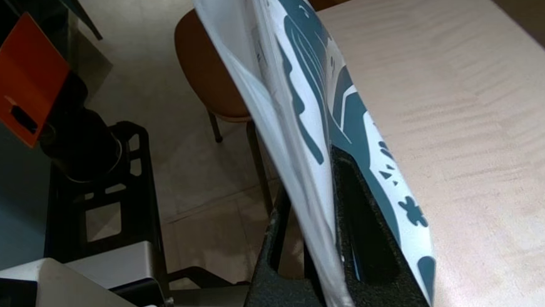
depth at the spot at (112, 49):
191 centimeters
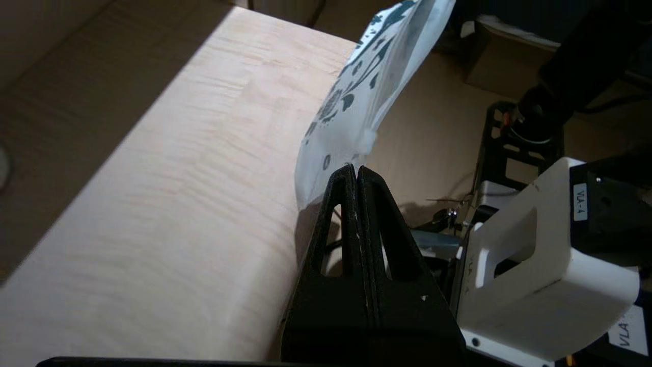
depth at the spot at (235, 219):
31 centimeters
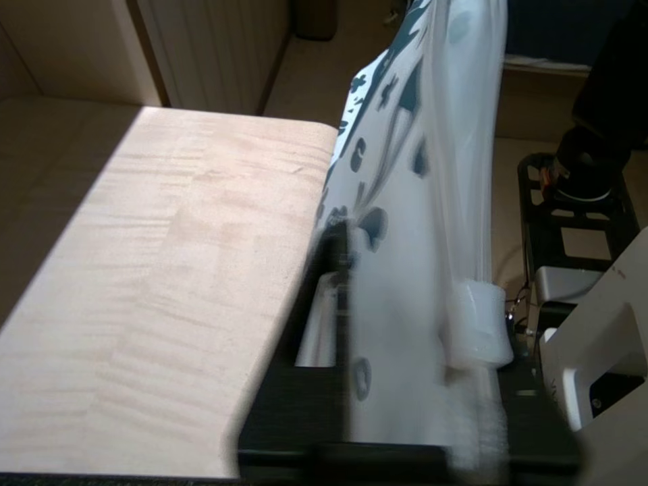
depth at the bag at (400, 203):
8 centimeters
